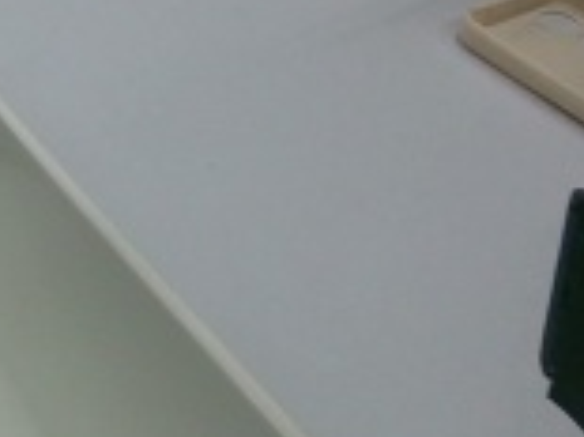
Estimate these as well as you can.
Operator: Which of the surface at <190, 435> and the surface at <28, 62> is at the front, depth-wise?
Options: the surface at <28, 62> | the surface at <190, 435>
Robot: the surface at <190, 435>
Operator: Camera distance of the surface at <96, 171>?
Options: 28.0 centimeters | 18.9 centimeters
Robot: 28.0 centimeters
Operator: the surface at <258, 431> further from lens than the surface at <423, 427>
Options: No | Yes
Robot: No
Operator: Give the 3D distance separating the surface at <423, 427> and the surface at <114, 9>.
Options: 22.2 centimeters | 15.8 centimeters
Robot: 22.2 centimeters
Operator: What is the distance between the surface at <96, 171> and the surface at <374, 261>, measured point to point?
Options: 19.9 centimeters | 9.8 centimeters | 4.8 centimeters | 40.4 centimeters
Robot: 9.8 centimeters
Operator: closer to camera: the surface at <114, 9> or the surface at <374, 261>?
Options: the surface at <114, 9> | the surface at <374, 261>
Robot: the surface at <374, 261>
